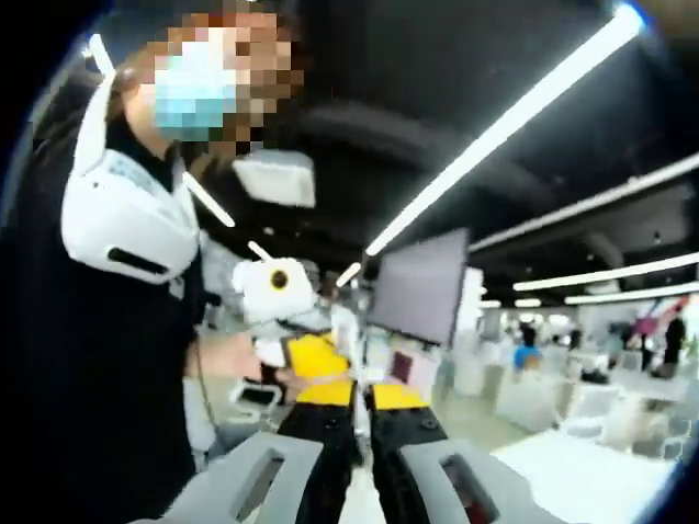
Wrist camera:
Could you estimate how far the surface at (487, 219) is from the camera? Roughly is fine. about 3.0 metres
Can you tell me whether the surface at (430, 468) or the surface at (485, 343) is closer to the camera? the surface at (430, 468)
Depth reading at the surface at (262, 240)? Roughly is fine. about 5.5 metres
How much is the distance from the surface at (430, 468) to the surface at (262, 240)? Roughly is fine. about 5.9 metres
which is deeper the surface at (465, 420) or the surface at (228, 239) the surface at (228, 239)
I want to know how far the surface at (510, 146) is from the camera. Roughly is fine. about 1.6 metres
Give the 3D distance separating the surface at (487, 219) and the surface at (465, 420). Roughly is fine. about 2.8 metres
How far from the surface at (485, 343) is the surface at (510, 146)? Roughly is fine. about 2.9 metres
